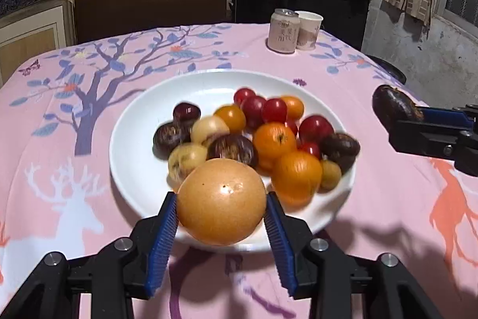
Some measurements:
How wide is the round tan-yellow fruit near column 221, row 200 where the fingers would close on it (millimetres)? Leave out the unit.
41
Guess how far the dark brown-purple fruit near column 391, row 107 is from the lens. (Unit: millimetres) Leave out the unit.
117
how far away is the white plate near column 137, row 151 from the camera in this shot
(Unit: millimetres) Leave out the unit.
246
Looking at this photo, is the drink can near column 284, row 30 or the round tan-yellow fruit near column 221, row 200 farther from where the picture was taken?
drink can
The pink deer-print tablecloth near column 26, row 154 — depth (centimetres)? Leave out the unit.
23.5
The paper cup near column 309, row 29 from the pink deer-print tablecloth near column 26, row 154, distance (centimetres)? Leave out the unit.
57.5
